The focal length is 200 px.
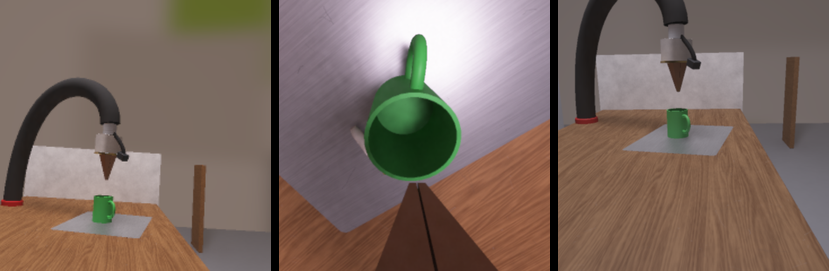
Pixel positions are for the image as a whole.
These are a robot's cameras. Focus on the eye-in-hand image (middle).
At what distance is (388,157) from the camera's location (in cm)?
17.1

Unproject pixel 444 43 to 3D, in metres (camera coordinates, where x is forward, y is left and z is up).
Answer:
(0.201, -0.028, 0.091)

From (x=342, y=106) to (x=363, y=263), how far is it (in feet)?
0.826

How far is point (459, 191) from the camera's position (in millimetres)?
277

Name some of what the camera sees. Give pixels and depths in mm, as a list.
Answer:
- mug [411,123]: 226 mm

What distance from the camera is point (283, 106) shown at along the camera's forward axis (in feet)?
0.671

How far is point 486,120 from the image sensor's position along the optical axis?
9.45 inches

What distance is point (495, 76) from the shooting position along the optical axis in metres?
0.221

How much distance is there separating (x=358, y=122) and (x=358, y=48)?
7.7 centimetres

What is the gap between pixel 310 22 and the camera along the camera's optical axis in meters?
0.177

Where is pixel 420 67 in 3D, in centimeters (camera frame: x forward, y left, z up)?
(13.4, -0.4, 4.5)

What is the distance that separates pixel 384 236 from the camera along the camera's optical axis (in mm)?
297

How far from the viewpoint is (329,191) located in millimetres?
255

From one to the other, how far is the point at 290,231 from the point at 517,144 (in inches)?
12.68

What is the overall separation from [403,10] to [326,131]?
14.8 cm
